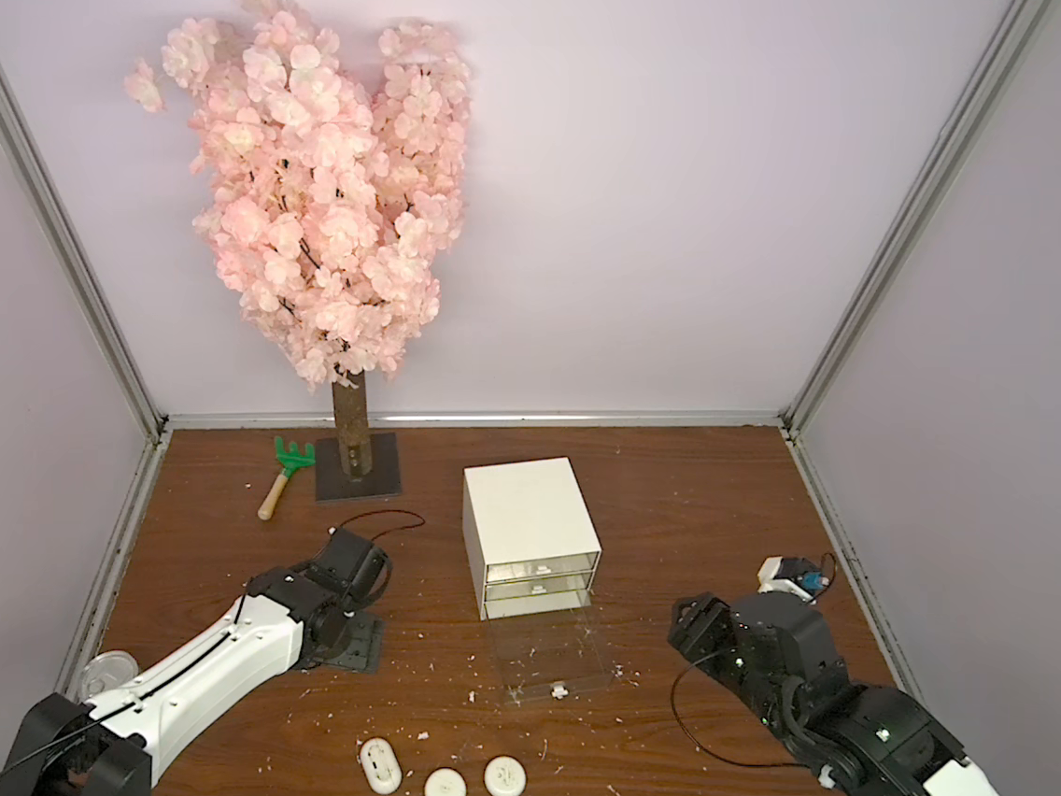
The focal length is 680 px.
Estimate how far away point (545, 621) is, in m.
0.966
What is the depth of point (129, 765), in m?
0.426
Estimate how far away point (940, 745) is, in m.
0.485
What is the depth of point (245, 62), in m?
0.592
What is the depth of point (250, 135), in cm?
68.2
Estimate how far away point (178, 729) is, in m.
0.481
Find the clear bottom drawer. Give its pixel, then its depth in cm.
(537, 660), 93.9 cm
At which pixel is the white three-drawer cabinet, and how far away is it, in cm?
(531, 538), 90.0 cm
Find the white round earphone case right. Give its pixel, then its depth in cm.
(505, 774), 81.9 cm
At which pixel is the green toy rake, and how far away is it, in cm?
(290, 458), 117.9 cm
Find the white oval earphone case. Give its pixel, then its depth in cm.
(383, 767), 82.7 cm
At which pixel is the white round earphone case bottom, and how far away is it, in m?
(445, 789), 0.815 m
